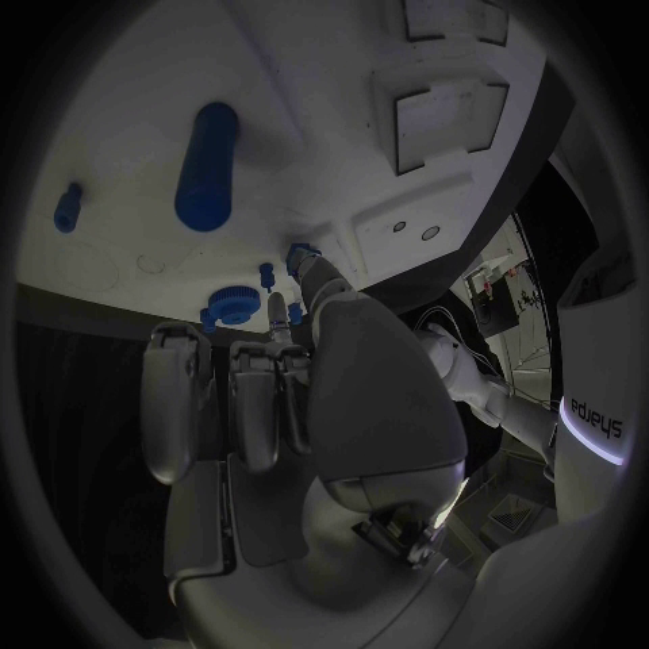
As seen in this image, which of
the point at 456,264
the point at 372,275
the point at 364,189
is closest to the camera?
the point at 364,189

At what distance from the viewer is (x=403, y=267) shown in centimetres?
24.8

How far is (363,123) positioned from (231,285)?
0.542ft

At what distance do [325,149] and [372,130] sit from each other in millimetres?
28

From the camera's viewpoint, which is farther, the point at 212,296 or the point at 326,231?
the point at 212,296

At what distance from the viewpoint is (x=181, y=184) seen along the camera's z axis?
3.6 cm

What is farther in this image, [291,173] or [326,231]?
[326,231]

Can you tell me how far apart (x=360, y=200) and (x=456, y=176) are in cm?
8.8

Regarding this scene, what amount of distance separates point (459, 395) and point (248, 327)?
0.489 metres

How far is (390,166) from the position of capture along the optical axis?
101 mm

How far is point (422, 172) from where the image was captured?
4.14 inches

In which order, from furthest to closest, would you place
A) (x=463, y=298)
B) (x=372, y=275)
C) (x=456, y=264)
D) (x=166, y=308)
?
(x=463, y=298)
(x=456, y=264)
(x=372, y=275)
(x=166, y=308)

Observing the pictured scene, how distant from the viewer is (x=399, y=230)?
0.154 metres

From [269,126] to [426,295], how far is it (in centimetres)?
55.5

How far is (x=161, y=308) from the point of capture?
0.528 feet

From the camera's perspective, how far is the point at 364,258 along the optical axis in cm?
19.1

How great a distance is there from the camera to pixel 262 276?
16.4 centimetres

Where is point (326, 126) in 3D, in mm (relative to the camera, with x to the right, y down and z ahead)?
(3, -80, 71)

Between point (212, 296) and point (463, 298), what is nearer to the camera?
point (212, 296)

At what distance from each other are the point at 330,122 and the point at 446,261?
12.53 inches

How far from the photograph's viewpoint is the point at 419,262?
25.3 cm

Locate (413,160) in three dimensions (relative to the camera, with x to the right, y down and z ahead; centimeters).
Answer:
(4.9, -7.0, 7.4)

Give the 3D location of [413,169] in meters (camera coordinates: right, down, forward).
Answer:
(0.052, -0.069, 0.079)
